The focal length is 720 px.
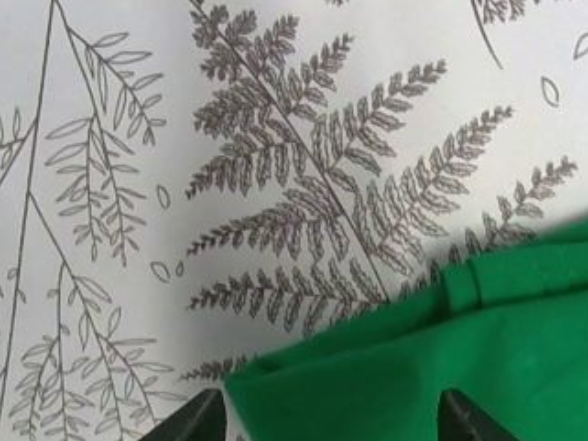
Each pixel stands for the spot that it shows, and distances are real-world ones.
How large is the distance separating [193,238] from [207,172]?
1.5 centimetres

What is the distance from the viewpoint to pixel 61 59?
0.155 metres

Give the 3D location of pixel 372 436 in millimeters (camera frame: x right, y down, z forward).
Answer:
(18, 49, 159)

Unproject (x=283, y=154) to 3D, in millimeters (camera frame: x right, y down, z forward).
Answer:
(-2, -14, 160)

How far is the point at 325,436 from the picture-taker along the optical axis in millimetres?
160

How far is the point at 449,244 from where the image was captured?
0.540ft

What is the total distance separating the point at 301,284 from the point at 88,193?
51 mm

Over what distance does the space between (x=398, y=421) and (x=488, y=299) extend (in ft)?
0.112

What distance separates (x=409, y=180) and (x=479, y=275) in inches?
1.03

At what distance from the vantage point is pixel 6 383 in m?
0.167

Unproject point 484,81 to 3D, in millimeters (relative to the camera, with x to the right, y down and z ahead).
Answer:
(41, -30, 158)

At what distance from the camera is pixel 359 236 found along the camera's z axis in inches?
6.44

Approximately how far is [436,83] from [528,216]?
37mm

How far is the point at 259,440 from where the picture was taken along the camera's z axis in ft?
0.529

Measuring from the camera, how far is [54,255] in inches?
6.39

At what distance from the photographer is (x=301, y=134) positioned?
6.27 inches

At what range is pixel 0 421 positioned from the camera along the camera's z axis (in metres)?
0.169

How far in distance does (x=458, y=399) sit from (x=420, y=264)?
0.041 meters
